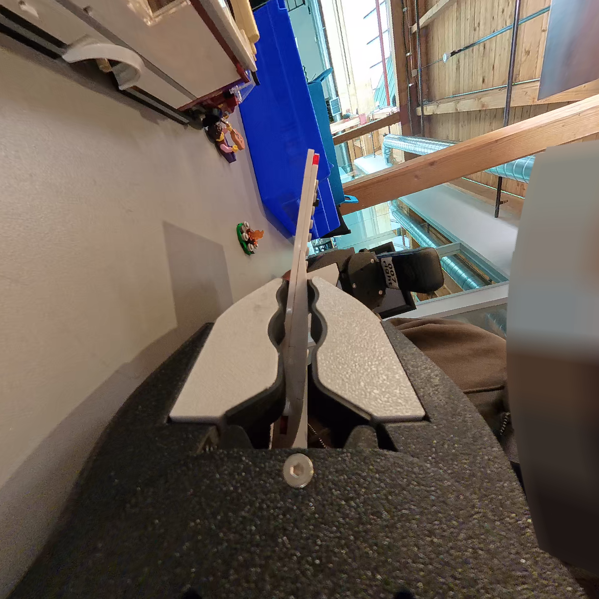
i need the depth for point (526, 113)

2788 millimetres

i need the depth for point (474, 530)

42 millimetres

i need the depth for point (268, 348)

83 millimetres

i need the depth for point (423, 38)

4290 millimetres

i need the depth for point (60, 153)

93 millimetres

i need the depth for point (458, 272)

3540 millimetres

